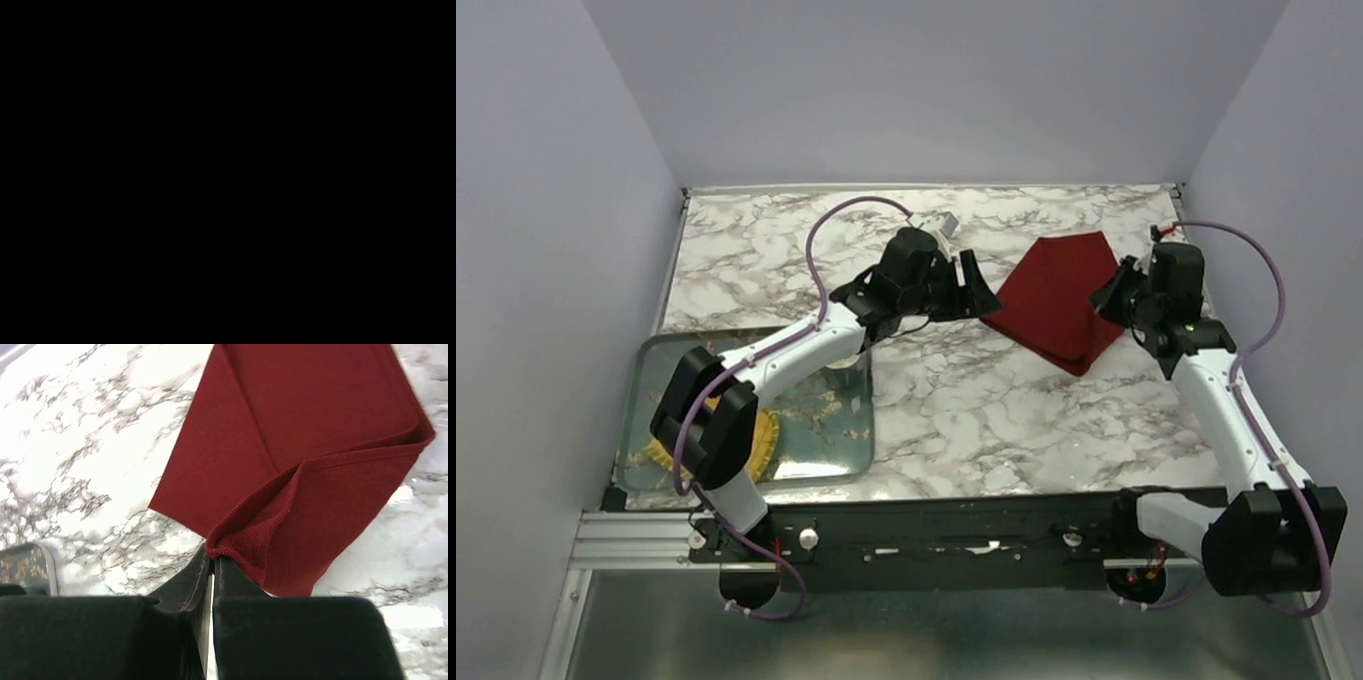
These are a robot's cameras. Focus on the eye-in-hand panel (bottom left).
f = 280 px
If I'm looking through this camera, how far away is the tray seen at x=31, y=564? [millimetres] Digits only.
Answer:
478
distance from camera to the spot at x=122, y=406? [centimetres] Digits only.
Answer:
41.6
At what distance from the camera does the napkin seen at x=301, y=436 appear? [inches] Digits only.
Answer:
12.0
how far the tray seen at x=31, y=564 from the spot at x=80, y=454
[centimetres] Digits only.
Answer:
21.5
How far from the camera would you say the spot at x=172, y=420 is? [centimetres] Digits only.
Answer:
37.7
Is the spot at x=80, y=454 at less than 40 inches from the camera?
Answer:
Yes.
